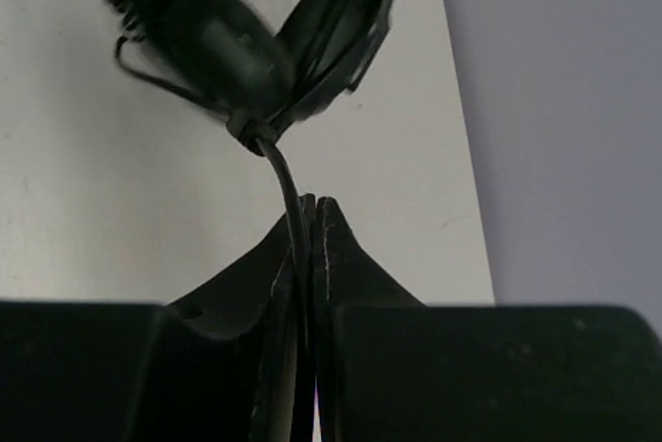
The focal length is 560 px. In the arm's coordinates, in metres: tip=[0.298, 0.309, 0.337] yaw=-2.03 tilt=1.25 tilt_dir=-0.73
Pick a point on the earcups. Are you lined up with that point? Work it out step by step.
Earcups: at (225, 46)
Where the gripper would land, going straight down: (44, 260)
Gap right in the picture: about 0.025 m
Gap up in the picture: about 0.095 m
Picture right, in the arm's axes = (cos(yaw), sin(yaw)) = (cos(-2.03), sin(-2.03)) = (-0.443, -0.896)
Picture up, in the arm's axes = (-sin(yaw), cos(yaw)) = (0.896, -0.443)
Move = gap right * picture right + gap up * picture up = 0.025 * (-0.443, -0.896) + 0.095 * (0.896, -0.443) = (0.074, -0.064) m
Goal = tip + move = (0.298, 0.309) + (0.074, -0.064) = (0.372, 0.245) m
Length of the move = sqrt(0.074^2 + (-0.064)^2) = 0.098 m
Lined up (within 0.02 m)? 0.098 >= 0.02, so no
